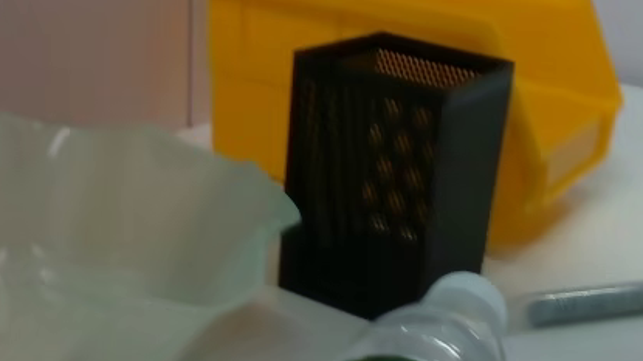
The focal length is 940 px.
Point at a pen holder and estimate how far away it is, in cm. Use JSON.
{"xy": [398, 118], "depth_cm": 37.3}
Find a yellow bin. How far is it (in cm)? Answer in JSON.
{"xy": [278, 5], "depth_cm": 50.9}
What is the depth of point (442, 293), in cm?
33.7
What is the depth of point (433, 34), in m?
0.468
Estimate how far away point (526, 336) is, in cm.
41.4
